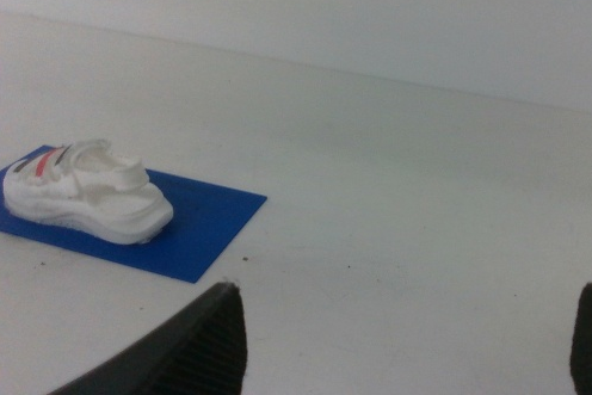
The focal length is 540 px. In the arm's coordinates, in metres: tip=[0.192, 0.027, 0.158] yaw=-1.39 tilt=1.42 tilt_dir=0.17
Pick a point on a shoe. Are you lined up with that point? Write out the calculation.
Shoe: at (81, 192)
Going straight down, the gripper lands: below the picture
Error right in the picture ≈ -0.186 m
Error up in the picture ≈ 0.203 m
Picture right, in the arm's axes = (cos(yaw), sin(yaw)) = (cos(-1.39), sin(-1.39)) = (0.180, -0.984)
Picture up, in the arm's axes = (-sin(yaw), cos(yaw)) = (0.984, 0.180)
Move = error right · picture right + error up · picture up = -0.186 · (0.180, -0.984) + 0.203 · (0.984, 0.180) = (0.166, 0.220) m
New position = tip + move = (0.192, 0.027) + (0.166, 0.220) = (0.358, 0.247) m
Distance to move = √(0.166² + 0.220²) = 0.276 m
Lined up (within 0.02 m)? 0.276 ≥ 0.02, so no
